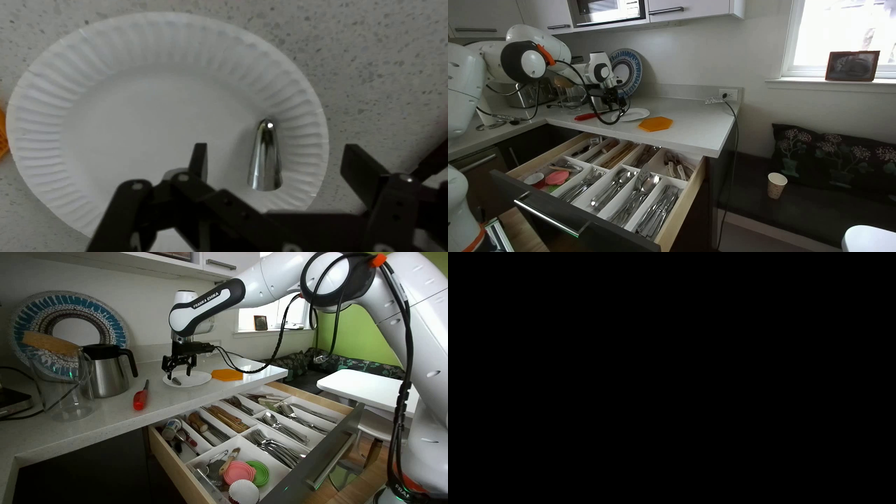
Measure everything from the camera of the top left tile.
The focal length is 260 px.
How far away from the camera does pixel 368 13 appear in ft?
0.496

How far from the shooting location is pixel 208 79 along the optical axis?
166mm

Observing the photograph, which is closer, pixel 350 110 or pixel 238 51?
pixel 238 51

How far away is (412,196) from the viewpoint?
97mm

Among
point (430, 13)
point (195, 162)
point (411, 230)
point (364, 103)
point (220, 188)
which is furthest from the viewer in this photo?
point (220, 188)

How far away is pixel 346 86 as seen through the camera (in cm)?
17.6

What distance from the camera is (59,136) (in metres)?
0.179

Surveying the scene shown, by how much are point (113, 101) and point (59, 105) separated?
3.2 centimetres

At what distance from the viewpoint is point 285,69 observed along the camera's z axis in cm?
15.6

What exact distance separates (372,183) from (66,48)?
0.175m

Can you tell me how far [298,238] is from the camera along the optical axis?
74mm

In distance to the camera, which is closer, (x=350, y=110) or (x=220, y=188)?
(x=350, y=110)

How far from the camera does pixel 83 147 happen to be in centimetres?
19.0

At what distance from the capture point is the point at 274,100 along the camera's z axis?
0.565ft

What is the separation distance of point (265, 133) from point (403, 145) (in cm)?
11.6

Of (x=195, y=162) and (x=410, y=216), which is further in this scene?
(x=195, y=162)

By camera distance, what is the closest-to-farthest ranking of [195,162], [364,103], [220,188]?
[195,162], [364,103], [220,188]

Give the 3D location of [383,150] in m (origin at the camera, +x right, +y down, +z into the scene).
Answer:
(0.127, 0.019, 0.207)

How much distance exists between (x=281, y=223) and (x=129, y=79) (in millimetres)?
127

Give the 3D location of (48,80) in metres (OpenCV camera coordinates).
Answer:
(-0.104, -0.027, 0.150)

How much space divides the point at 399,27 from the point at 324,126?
0.245ft

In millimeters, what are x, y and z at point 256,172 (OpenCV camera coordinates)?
(23, 34, 191)
